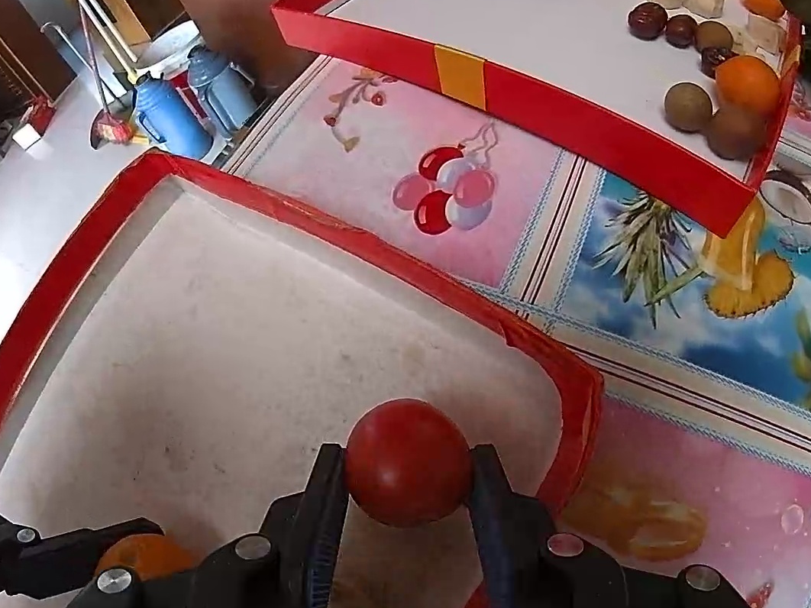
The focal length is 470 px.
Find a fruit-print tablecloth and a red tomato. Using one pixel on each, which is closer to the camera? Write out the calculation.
Fruit-print tablecloth: at (774, 347), depth ≈ 12.9 cm
Red tomato: at (408, 461), depth ≈ 10.5 cm
Depths: 10.5 < 12.9
Answer: red tomato
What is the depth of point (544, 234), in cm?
16.6
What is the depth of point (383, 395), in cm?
14.7
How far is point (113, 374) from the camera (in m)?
0.167
